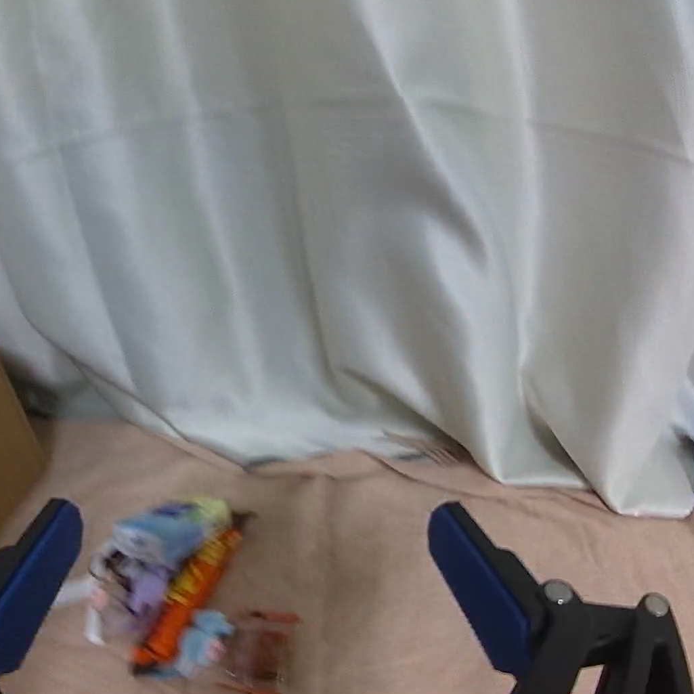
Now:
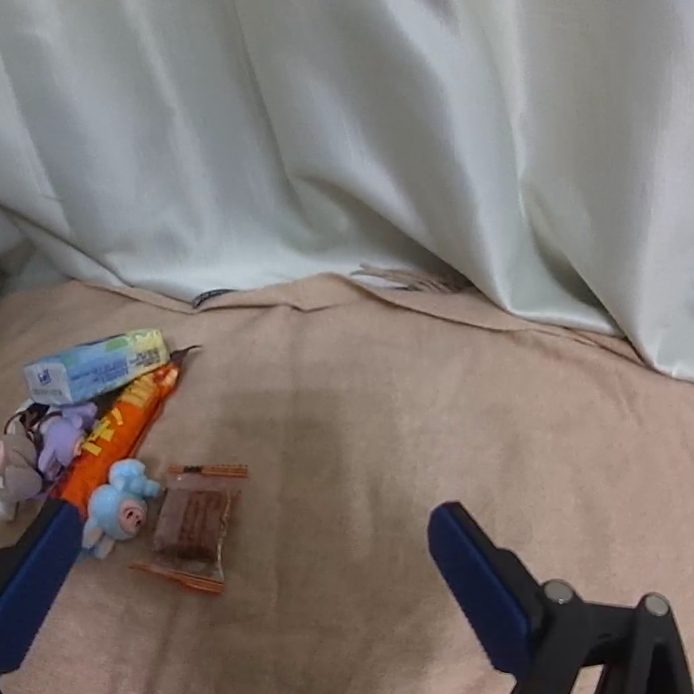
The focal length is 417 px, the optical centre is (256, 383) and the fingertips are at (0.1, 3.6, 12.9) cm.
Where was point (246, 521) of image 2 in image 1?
[299, 652]
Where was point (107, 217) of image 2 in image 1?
[168, 380]
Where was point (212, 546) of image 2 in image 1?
[275, 670]
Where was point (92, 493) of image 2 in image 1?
[182, 633]
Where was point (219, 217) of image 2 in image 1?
[265, 385]
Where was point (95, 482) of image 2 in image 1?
[184, 625]
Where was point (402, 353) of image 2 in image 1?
[415, 518]
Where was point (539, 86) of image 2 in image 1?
[546, 292]
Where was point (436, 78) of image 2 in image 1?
[462, 312]
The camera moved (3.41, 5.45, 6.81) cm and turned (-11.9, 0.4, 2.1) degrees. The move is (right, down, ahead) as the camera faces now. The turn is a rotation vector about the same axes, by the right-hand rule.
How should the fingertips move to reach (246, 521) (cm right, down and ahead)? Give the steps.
Match in image 1: (299, 652)
Lens distortion: too large to triangulate
Depth ~ 17.6 cm
Right of the camera ~ -0.5 cm
Down from the camera ~ 6.1 cm
From the fingertips = (right, down, depth) - fingertips = (-0.5, 6.1, 17.6) - (0.1, 3.6, 12.9) = (-0.6, 2.5, 4.7) cm
Between the fingers? no
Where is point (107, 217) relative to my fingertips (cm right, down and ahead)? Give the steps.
Match in image 1: (168, 380)
Lens distortion: too large to triangulate
Depth ~ 29.3 cm
Right of the camera ~ -11.7 cm
Down from the camera ~ -13.0 cm
From the fingertips = (right, down, depth) - fingertips = (-11.7, -13.0, 29.3) - (0.1, 3.6, 12.9) = (-11.8, -16.6, 16.4) cm
Between the fingers? no
